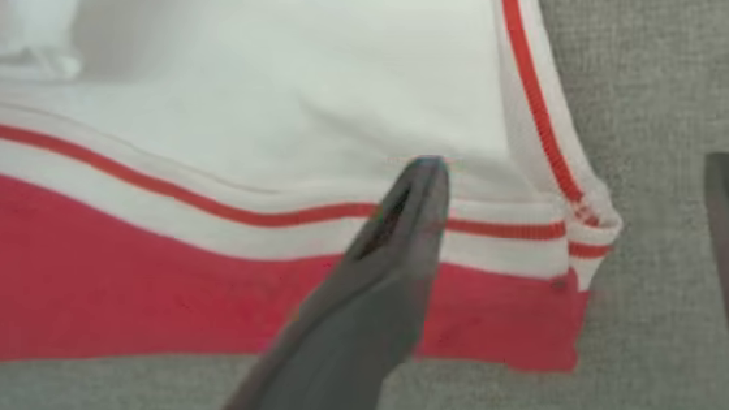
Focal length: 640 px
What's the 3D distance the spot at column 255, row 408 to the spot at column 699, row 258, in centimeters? about 10 centimeters
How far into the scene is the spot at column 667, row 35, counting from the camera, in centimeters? about 13 centimeters
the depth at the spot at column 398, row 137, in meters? about 0.13 meters
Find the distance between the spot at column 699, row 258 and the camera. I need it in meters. about 0.13 meters
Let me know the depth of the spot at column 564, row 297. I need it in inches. about 6 inches
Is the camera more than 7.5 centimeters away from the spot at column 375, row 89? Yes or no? yes
